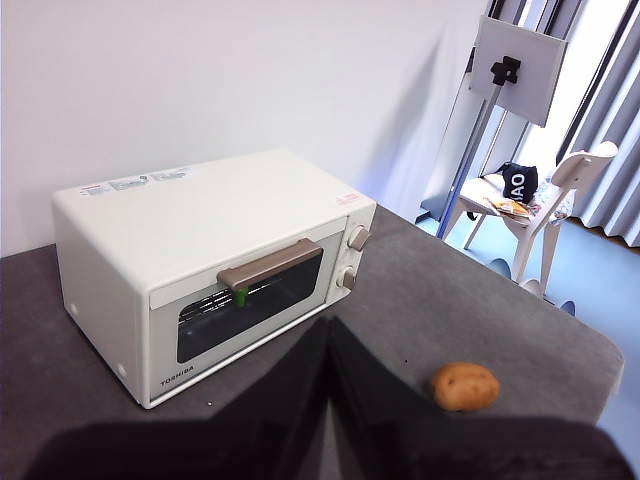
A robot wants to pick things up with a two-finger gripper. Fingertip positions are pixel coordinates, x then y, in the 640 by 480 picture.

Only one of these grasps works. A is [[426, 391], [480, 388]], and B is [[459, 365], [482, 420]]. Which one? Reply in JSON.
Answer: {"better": "B", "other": "finger_hits_object"}

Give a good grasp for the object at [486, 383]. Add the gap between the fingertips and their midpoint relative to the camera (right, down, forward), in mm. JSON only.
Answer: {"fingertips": [[435, 366], [473, 415]], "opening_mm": 84, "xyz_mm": [171, 204, 620]}

